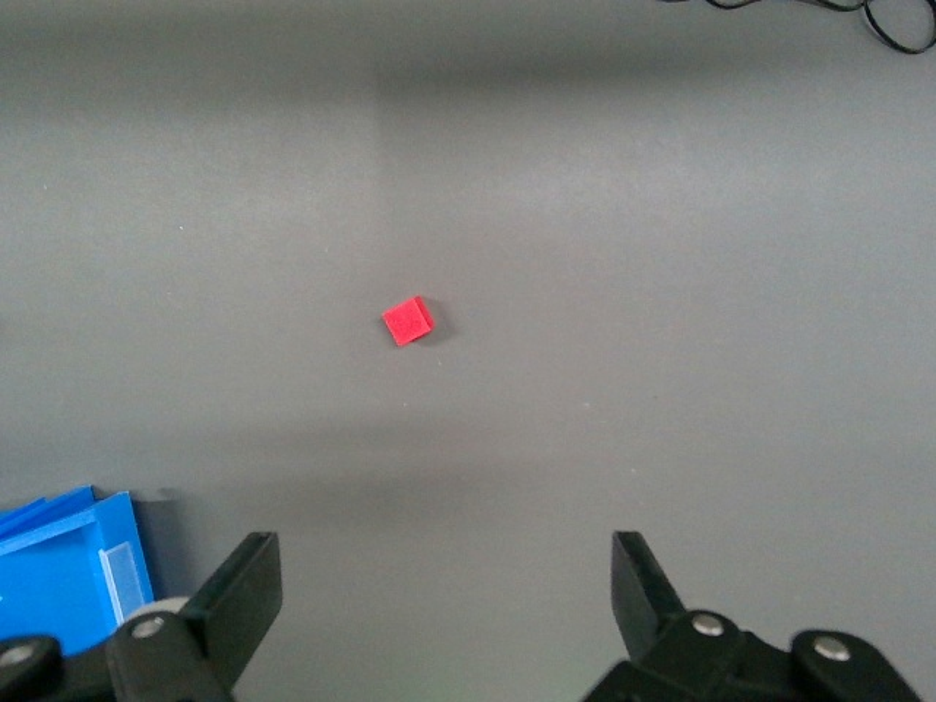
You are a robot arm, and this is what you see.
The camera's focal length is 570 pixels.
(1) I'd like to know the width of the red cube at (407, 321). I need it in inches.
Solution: 1.8in.
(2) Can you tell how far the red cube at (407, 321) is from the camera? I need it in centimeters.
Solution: 56.8cm.
